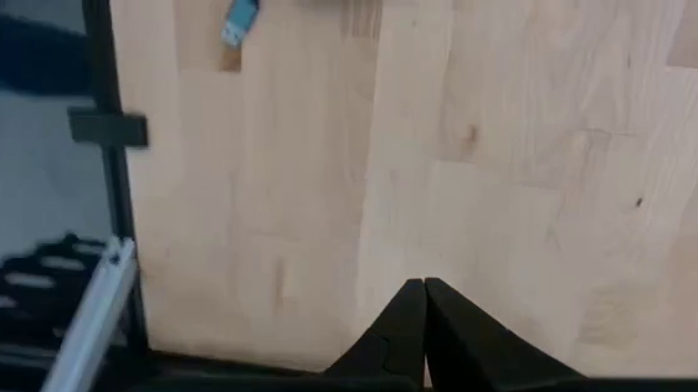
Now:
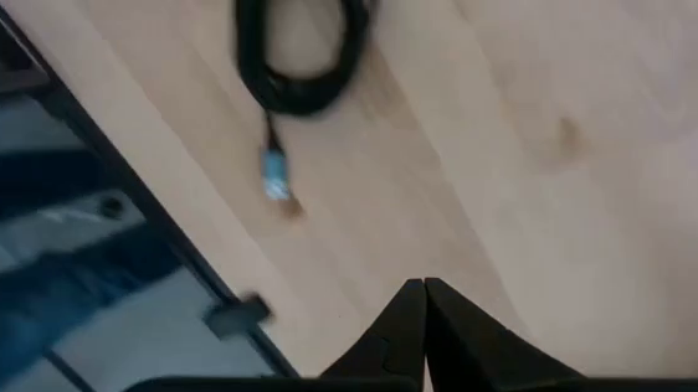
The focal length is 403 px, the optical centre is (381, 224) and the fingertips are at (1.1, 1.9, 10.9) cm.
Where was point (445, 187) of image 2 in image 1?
[365, 124]
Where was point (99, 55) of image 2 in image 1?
out of view
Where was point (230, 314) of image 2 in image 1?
[102, 121]
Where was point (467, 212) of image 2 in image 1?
[370, 155]
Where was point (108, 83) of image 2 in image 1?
out of view
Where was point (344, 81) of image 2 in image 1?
out of view
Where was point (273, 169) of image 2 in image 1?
[241, 16]
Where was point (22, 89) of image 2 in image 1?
out of view
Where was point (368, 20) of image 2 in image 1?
out of view
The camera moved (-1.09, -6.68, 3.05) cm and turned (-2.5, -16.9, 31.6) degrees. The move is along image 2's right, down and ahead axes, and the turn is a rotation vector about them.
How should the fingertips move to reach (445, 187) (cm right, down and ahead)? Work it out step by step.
Match in image 1: (365, 124)
Lens distortion: small
Corrected for the turn = (365, 124) rotated by (2.5, 16.9, -31.6) degrees = (423, 96)
Disparity in y = 96 - 187 = -91 px
Pixels from centre = 96 - 224 = -128 px
Depth = (focal length * move down - pixels from centre * move ahead) / disparity = (403 * (-6.68) - (-128) * 3.05) / (-91) = (-2692.04 - (-390.4)) / (-91) = -2301.64 / (-91) = 25.3 cm
Right of the camera = (x - centre x) * depth / focal length = (445 - 381) * 25.3 / 403 = 4.0 cm
Down from the camera = (y - centre y) * depth / focal length = (187 - 224) * 25.3 / 403 = -2.3 cm
From the fingertips = (right, down, depth) - fingertips = (4.0, -2.3, 25.3) - (1.1, 1.9, 10.9) = (2.9, -4.2, 14.4) cm
If I closed now, would that point be between the fingertips? no
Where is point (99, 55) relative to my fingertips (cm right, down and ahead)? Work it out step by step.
Match in image 1: out of view, so can't triangulate
Depth by eye: about 24.2 cm
Right of the camera: about -17.1 cm
Down from the camera: about -10.3 cm
From the fingertips = (right, down, depth) - fingertips = (-17.1, -10.3, 24.2) - (1.1, 1.9, 10.9) = (-18.2, -12.2, 13.3) cm
If I closed now, would that point be between the fingertips? no
